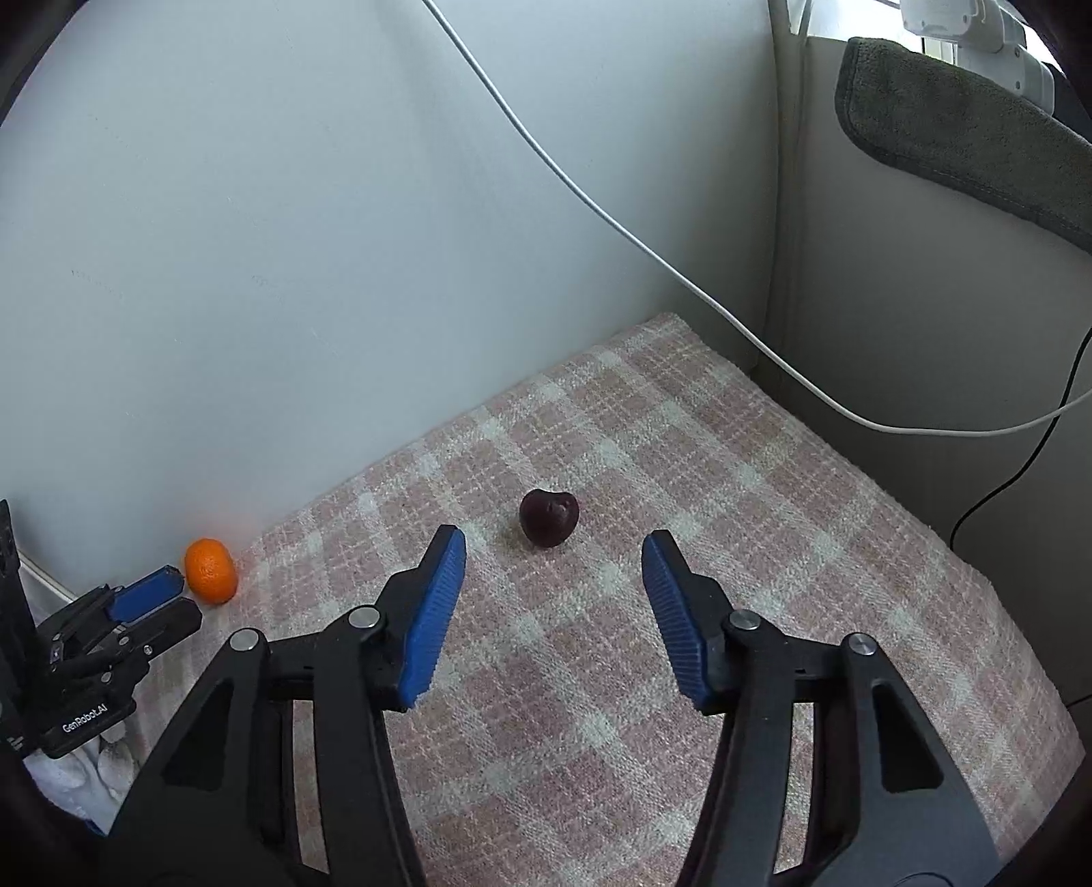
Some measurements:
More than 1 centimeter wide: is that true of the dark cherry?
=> Yep
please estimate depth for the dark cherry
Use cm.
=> 16.1 centimeters
